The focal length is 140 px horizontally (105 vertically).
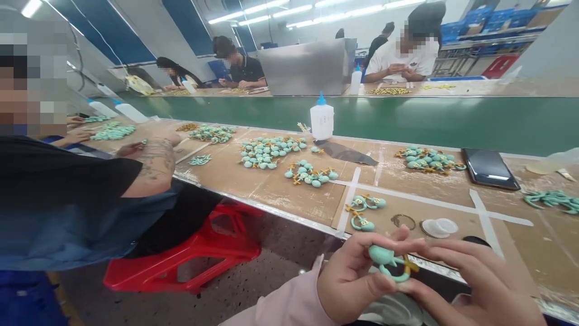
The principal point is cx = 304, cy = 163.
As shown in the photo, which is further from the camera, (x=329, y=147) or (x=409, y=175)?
(x=329, y=147)

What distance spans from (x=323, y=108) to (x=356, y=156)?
0.235m

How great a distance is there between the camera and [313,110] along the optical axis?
476 mm

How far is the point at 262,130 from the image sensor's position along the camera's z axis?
694 mm

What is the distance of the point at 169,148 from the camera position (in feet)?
1.438

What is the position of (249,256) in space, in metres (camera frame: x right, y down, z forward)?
(-0.325, 0.732, 0.846)

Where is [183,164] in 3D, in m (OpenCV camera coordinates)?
(-0.475, 0.009, 0.563)

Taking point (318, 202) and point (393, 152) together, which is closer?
point (318, 202)

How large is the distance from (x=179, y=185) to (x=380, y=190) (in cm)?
63.4

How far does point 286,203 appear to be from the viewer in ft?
1.185

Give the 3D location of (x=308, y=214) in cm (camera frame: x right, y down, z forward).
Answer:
(1.1, 15.9, 33.2)

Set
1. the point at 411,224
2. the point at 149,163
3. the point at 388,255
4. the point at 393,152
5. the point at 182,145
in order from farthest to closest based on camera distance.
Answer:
1. the point at 182,145
2. the point at 393,152
3. the point at 149,163
4. the point at 411,224
5. the point at 388,255

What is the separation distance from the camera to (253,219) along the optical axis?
104.0cm

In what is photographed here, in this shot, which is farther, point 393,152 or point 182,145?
point 182,145

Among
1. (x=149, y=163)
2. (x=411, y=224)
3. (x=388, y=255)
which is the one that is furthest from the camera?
(x=149, y=163)

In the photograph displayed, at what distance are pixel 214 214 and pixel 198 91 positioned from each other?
201.7 centimetres

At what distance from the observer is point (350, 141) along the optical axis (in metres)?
0.529

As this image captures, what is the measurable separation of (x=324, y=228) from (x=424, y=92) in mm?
1148

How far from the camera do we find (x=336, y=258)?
172 millimetres

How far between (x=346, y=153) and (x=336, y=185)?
0.545 ft

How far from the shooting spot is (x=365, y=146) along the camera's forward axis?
0.499 meters

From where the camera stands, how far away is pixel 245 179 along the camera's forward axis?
1.469 ft

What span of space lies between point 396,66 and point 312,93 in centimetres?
60.0
